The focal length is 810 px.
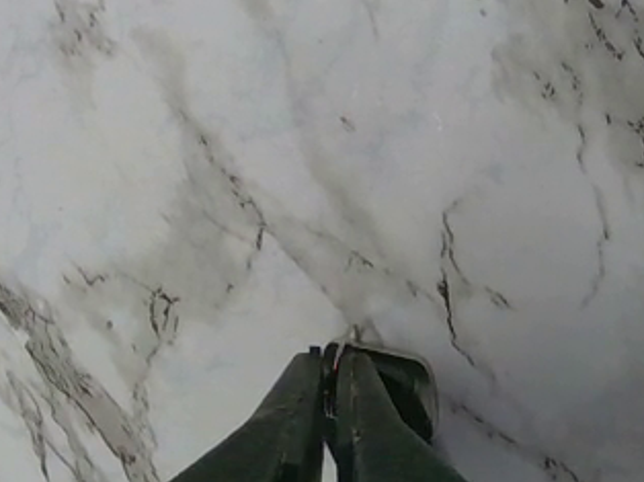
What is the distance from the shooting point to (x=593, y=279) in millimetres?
127

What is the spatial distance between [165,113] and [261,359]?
0.176ft

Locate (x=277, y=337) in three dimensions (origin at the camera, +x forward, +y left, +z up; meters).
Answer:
(0.165, 0.009, -0.020)

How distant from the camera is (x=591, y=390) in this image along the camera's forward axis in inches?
5.26

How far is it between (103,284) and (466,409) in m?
0.088

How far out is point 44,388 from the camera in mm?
212

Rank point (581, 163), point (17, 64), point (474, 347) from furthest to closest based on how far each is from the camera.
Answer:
point (17, 64)
point (474, 347)
point (581, 163)

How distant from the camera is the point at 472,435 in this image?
149 mm

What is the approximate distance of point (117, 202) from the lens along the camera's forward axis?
174 mm

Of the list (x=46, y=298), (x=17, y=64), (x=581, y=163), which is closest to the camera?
(x=581, y=163)

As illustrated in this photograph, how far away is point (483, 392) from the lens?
0.475 feet

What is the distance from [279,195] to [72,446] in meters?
0.107

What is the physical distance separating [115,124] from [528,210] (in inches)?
3.38

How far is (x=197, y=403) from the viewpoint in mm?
184

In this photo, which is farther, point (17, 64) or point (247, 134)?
point (17, 64)

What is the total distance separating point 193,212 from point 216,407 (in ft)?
0.153

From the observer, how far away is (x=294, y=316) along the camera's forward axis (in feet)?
0.527

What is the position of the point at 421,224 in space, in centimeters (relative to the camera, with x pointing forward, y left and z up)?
(13.9, -1.7, 0.3)

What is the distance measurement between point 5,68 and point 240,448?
0.115 metres

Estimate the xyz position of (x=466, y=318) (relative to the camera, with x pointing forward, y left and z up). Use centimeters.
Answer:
(14.1, -2.6, -1.4)

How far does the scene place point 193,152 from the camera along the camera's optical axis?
0.520 ft

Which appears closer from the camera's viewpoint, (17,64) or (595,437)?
(595,437)
